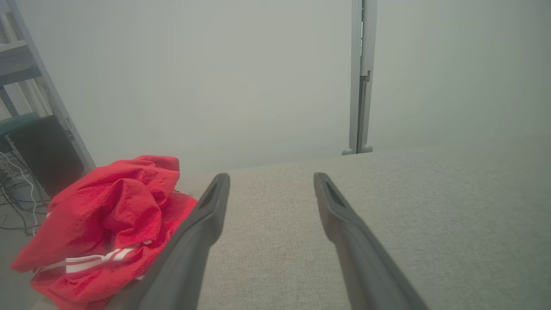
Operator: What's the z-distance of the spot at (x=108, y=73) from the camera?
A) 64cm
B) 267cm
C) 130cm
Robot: A
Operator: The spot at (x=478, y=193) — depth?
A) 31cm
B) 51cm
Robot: A
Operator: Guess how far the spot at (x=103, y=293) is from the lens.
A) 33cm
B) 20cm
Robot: B
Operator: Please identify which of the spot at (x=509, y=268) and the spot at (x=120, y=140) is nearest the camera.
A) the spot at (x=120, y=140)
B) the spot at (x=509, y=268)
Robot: B
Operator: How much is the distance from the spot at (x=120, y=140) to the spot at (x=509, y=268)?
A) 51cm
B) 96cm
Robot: B
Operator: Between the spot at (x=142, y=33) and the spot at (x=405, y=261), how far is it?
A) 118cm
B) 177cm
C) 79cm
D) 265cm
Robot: C
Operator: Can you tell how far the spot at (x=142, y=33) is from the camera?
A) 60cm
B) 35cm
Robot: A
